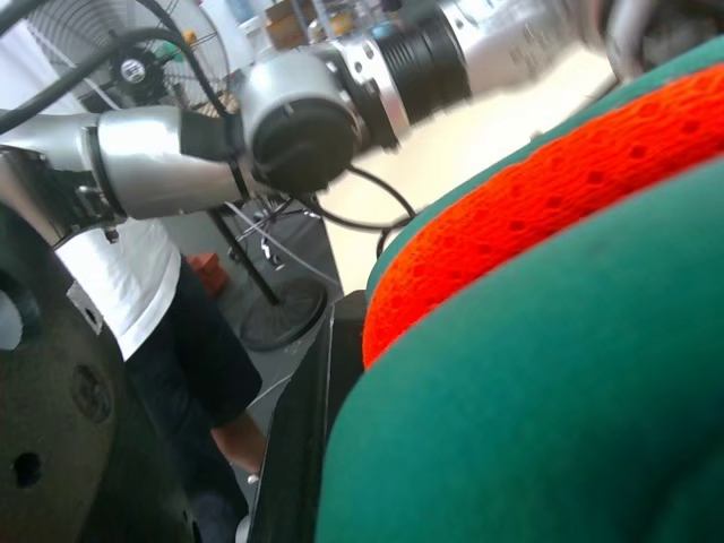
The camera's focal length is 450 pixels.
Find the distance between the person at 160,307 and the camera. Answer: 0.685 meters, roughly.
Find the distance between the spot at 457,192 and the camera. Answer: 0.067 meters, roughly.
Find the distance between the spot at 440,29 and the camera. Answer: 0.241 meters, roughly.
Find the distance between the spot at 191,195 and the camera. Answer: 0.267 meters, roughly.
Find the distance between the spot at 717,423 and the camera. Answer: 0.045 meters, roughly.
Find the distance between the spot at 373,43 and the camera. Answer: 0.248 meters, roughly.
